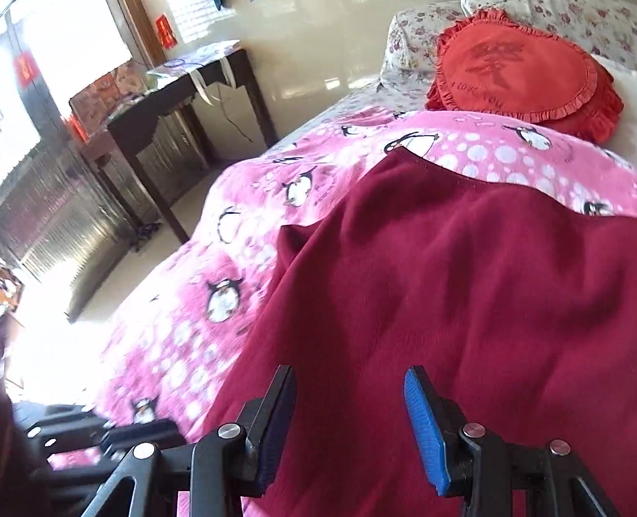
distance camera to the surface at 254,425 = 7.6 cm.
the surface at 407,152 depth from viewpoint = 19.4 cm.
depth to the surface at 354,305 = 17.3 cm.
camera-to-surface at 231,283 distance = 26.9 cm.
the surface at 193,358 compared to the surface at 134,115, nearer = The surface at 193,358.
